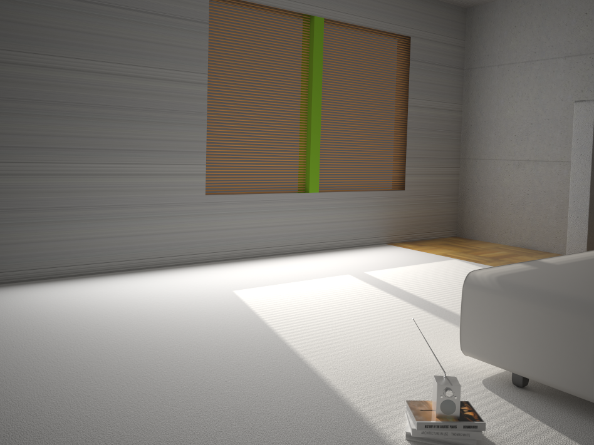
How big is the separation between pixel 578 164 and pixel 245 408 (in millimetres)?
4361

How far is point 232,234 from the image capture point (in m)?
5.61

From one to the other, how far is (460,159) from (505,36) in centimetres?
170

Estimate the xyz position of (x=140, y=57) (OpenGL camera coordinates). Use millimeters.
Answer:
(-1392, 1460, -4825)

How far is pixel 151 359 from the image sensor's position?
9.71 feet

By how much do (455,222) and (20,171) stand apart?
18.1 feet

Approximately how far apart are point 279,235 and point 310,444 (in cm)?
386

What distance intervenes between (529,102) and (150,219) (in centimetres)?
474

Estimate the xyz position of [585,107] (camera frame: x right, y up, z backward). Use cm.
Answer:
(278, 111, -525)

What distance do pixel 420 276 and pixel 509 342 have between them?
2.46 metres

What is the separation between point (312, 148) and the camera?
6.08 m

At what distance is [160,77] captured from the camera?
4.96 metres

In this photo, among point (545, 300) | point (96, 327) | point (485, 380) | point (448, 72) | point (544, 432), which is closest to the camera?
point (544, 432)

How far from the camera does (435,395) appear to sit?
2.22m

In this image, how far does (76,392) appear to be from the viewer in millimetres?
2553

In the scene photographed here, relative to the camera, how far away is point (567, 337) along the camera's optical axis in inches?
95.4

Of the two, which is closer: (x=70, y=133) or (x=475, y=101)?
(x=70, y=133)

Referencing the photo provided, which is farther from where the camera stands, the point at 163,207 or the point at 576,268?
the point at 163,207

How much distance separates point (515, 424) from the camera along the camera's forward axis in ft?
7.77

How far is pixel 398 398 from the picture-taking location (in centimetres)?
257

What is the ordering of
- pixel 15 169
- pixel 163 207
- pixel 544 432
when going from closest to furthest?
pixel 544 432
pixel 15 169
pixel 163 207

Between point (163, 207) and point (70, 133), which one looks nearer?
point (70, 133)

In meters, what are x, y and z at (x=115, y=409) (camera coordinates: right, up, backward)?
(-0.76, -0.79, -2.40)
